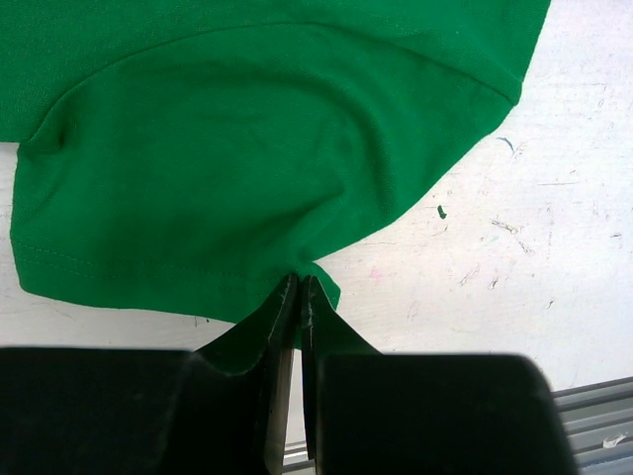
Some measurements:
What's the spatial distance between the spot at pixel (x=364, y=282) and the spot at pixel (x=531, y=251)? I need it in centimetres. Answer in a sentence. The distance separating the spot at pixel (x=364, y=282) and the spot at pixel (x=531, y=251) is roughly 10.2 cm.
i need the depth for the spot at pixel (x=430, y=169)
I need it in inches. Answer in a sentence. The range from the camera to the spot at pixel (x=430, y=169) is 7.1 in.
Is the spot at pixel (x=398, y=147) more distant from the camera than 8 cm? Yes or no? Yes.
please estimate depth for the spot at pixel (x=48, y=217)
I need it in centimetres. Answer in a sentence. The spot at pixel (x=48, y=217) lies at roughly 14.5 cm from the camera.
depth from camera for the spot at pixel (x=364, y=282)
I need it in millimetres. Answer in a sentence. Looking through the camera, the spot at pixel (x=364, y=282) is about 205 mm away.
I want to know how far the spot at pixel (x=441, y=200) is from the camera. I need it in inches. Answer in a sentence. From where the picture was taken, the spot at pixel (x=441, y=200) is about 7.7 in away.
